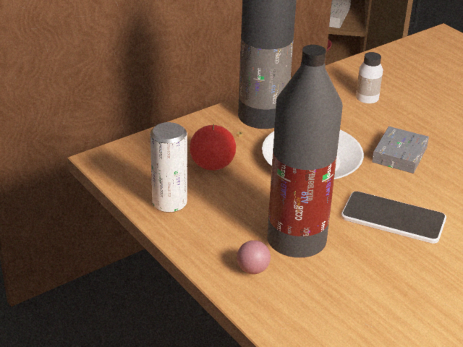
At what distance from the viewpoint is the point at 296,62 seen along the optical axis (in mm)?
2238

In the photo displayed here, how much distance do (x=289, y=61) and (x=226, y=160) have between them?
0.698ft

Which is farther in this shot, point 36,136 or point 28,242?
point 28,242

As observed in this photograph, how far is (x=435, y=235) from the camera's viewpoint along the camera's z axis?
1325 millimetres

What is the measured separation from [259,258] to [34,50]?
30.29 inches

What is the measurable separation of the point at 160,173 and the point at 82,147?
677 millimetres

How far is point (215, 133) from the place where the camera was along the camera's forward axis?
1421 mm

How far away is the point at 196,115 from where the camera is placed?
1590 mm

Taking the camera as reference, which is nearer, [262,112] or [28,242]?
[262,112]

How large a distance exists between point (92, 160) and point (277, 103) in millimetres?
414

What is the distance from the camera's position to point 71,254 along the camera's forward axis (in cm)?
209.9

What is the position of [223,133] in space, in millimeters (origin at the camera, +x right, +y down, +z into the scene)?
(-12, -64, 1426)

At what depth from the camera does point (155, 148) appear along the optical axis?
1.298 metres

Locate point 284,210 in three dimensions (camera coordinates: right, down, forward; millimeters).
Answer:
(74, 51, 1247)

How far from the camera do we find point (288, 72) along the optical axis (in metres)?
1.519

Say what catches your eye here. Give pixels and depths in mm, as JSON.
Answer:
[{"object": "bottle", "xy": [304, 158], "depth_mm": 1187}, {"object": "phone", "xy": [394, 217], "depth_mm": 1357}]

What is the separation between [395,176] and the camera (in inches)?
57.41

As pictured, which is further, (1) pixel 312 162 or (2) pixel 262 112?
(2) pixel 262 112
